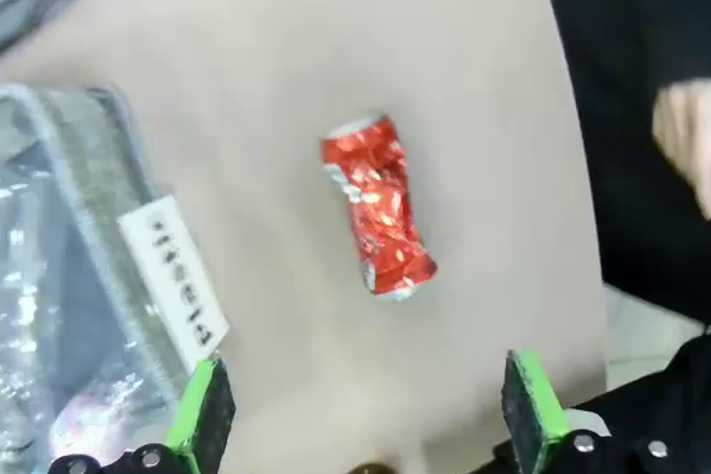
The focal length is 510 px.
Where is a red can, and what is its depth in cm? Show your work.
Position in the image: (379, 205)
Opposite edges: (352, 124), (411, 292)
Span in pixels = √((411 - 352)² + (292 - 124)²) = 178 px
Real span ≈ 11.9 cm
Depth = focal length · real span / span in pixels = 510 · 11.9 / 178 = 34.1 cm
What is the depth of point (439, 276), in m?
0.399
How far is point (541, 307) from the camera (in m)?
0.421
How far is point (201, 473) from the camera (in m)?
0.106
